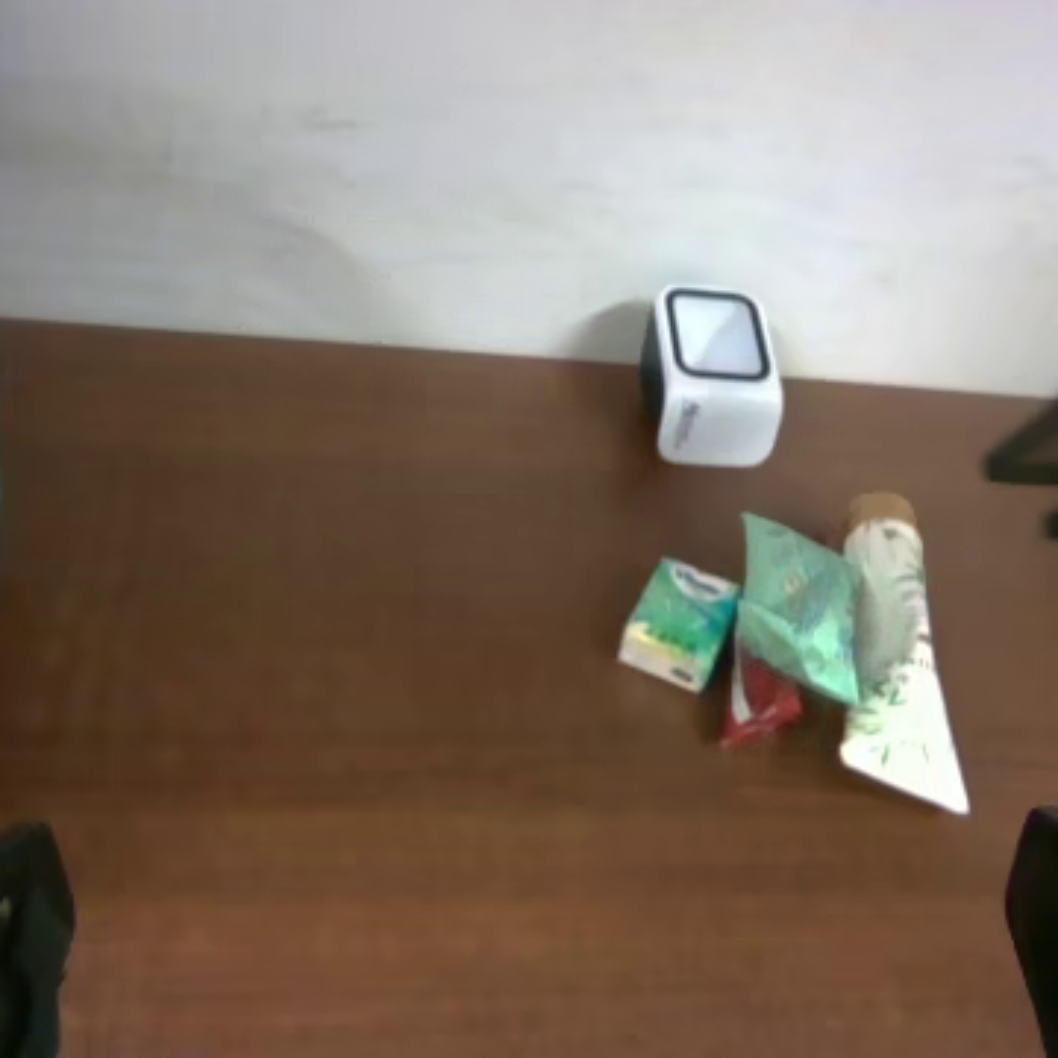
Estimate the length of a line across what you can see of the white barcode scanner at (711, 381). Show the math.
True size ≈ 13.6 cm
Opposite edges: (711, 289), (711, 465)
Size in the image = 465 − 289 = 176 px
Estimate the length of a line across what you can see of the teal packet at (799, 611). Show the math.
True size ≈ 6.1 cm
Opposite edges: (739, 611), (853, 611)
Size in the image = 853 − 739 = 114 px
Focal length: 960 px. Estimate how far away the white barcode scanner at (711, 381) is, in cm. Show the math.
Depth = focal length × true size / size in the image = 960 × 13.6 / 176 = 74.2 cm
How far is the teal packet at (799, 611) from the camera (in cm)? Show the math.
Depth = focal length × true size / size in the image = 960 × 6.1 / 114 = 51.4 cm
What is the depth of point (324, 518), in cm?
61.0
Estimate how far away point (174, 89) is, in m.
0.636
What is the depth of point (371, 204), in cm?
70.0
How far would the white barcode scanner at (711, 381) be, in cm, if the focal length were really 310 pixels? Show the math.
Depth = focal length × true size / size in the image = 310 × 13.6 / 176 = 24.0 cm
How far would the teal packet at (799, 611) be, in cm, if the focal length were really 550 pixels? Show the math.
Depth = focal length × true size / size in the image = 550 × 6.1 / 114 = 29.4 cm
